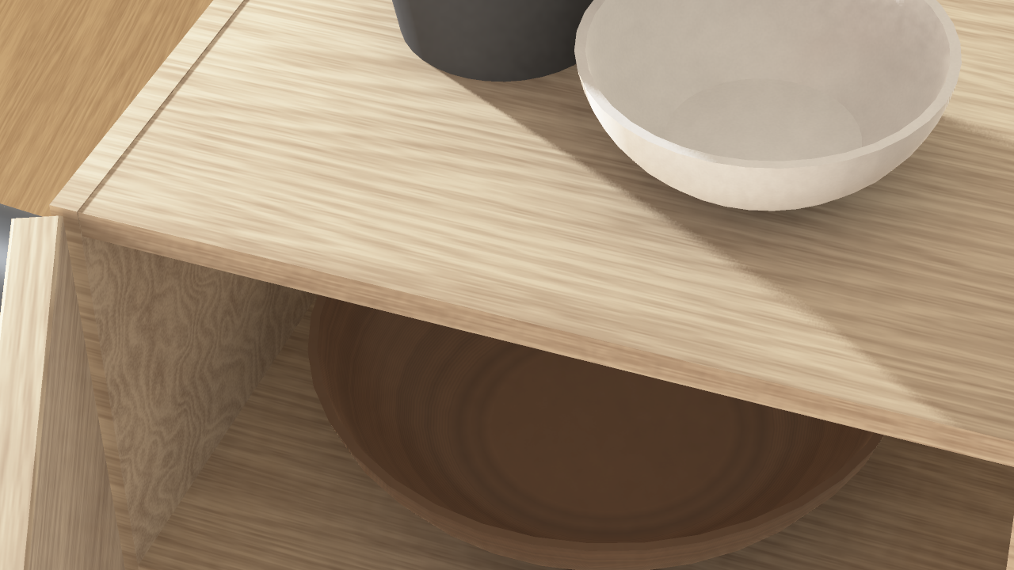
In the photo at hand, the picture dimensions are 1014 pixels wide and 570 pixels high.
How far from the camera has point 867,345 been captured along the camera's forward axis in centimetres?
69.7

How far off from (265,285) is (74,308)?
133 mm

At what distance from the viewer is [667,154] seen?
705 mm

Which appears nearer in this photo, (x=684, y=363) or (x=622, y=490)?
(x=684, y=363)

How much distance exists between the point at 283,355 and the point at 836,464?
0.639 ft

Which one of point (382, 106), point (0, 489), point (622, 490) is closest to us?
point (0, 489)

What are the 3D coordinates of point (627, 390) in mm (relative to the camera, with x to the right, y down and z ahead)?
(39, 35, 887)

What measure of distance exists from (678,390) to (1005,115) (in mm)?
168

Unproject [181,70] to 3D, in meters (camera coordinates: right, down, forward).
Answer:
(-0.095, -0.063, 0.792)

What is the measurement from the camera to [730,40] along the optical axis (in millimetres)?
778

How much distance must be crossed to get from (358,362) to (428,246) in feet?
0.475

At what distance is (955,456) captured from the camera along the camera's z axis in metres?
0.866

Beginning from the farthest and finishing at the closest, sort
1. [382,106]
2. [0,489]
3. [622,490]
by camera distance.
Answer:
[622,490]
[382,106]
[0,489]

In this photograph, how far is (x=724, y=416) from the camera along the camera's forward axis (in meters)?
0.876

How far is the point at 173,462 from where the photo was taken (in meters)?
0.848

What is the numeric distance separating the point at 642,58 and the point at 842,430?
15.3cm

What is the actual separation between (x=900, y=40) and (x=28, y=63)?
2862mm

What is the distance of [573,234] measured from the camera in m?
0.733

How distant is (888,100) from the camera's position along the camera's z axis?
75.6 centimetres

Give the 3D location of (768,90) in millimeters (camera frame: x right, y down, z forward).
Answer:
(74, -55, 771)

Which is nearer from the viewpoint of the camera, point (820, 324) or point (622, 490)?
point (820, 324)

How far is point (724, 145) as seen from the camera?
0.753 metres
